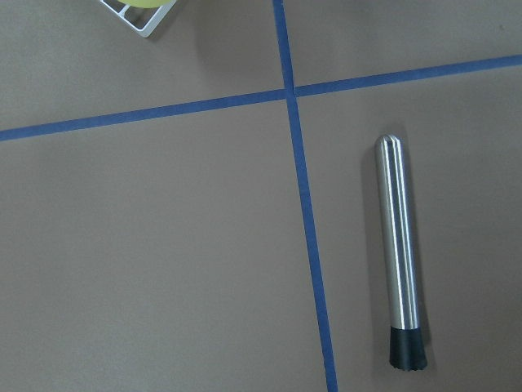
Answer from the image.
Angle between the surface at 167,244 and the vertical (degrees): 90 degrees
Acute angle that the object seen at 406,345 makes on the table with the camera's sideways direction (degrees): 86 degrees
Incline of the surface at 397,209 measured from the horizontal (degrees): 2 degrees
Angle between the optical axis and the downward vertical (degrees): 1 degree
